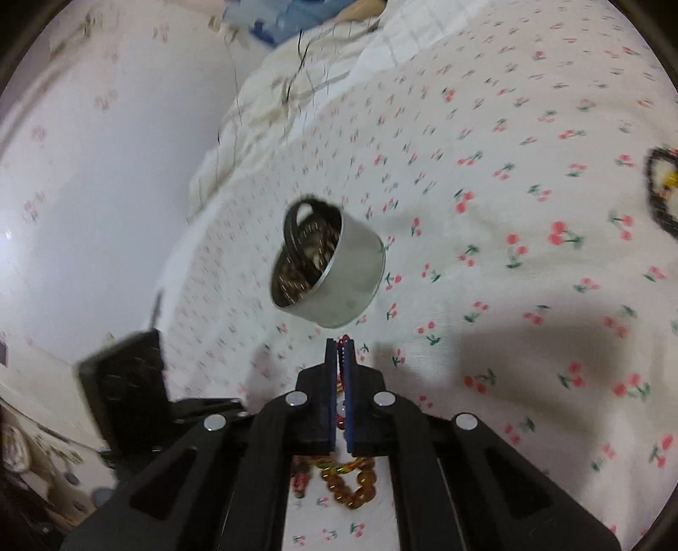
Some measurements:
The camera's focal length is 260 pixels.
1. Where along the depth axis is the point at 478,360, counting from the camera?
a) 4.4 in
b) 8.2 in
a) 4.4 in
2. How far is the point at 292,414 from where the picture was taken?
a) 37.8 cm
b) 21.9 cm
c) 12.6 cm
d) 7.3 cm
d) 7.3 cm
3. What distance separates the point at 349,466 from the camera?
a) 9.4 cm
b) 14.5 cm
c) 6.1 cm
b) 14.5 cm
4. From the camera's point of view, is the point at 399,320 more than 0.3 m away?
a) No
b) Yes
a) No
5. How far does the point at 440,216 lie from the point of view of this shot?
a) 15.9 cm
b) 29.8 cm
a) 15.9 cm
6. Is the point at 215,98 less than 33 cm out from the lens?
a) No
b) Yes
a) No
